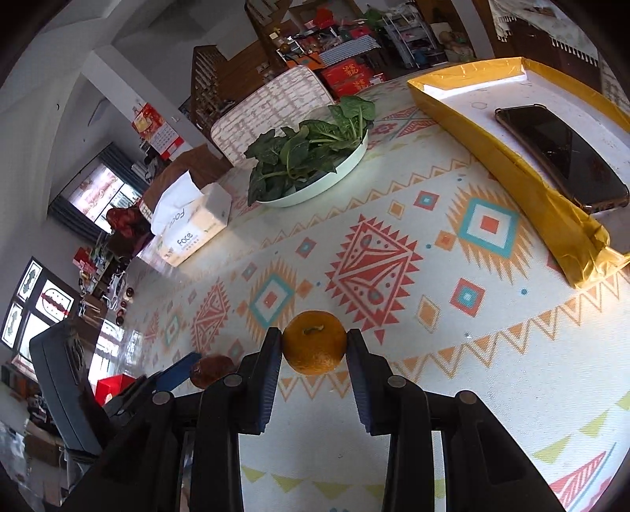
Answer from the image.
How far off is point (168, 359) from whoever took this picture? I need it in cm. 26.2
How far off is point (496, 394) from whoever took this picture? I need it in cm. 8.3
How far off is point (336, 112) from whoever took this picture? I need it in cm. 22.2
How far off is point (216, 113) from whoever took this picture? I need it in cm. 287.7
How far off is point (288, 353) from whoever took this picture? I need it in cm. 11.4
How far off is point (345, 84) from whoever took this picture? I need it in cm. 155.7
